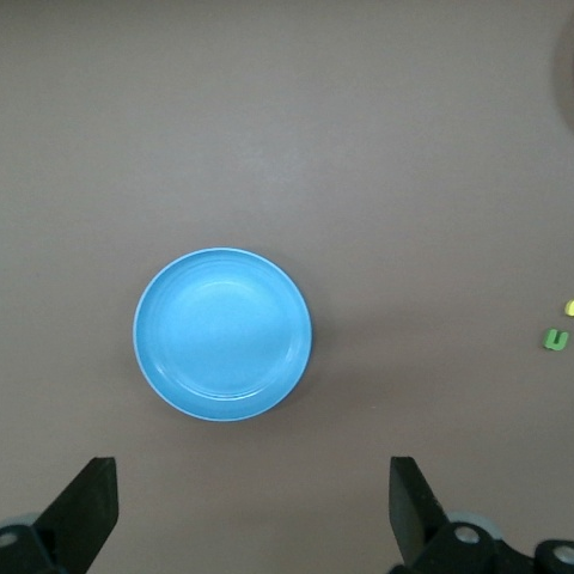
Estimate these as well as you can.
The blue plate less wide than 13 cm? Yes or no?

No.

